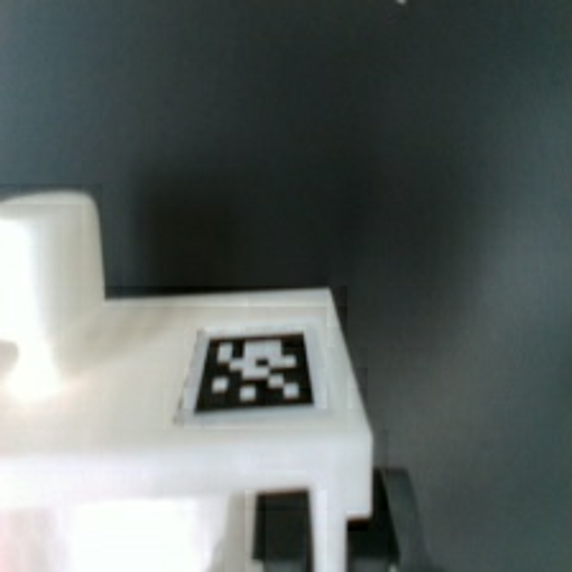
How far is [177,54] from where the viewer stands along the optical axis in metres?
0.092

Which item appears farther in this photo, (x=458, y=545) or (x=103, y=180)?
(x=458, y=545)

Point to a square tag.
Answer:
(256, 371)

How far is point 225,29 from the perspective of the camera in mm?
93

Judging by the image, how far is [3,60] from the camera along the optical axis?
0.090 metres

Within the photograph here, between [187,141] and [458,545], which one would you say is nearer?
[187,141]

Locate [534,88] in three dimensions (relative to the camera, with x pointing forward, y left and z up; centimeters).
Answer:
(9.9, -6.0, 2.7)

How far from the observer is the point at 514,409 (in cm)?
11.2

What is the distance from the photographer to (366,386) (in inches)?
4.27

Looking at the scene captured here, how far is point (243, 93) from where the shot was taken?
0.095m

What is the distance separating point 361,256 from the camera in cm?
10.3

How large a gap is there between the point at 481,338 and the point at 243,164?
6.8cm

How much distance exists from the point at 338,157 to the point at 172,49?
41mm

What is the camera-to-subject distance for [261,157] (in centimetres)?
9.8

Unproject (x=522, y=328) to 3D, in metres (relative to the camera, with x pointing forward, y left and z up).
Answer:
(0.109, -0.062, -0.007)

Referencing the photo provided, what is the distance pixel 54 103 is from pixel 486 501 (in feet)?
0.417

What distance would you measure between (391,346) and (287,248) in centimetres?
3.2
